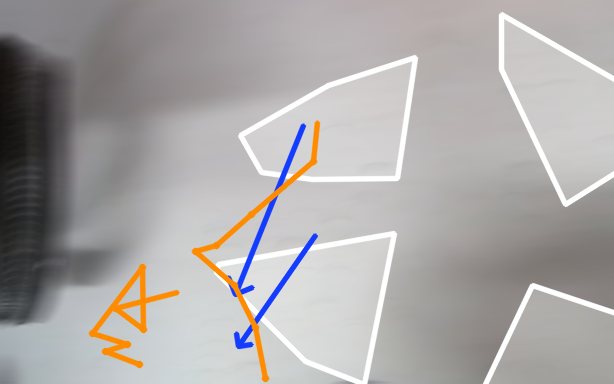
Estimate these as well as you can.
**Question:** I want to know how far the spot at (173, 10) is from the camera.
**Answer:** 25.0 cm

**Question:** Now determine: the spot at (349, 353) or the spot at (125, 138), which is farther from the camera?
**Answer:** the spot at (125, 138)

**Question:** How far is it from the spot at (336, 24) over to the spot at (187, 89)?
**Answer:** 7.6 cm

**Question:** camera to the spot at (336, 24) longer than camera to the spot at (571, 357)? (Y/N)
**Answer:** Y

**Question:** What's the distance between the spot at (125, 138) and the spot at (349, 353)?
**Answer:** 14.9 cm

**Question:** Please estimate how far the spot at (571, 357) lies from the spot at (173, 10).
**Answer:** 22.3 cm

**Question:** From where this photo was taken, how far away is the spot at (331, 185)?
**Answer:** 18.2 cm

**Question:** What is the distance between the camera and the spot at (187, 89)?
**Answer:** 23.3 cm

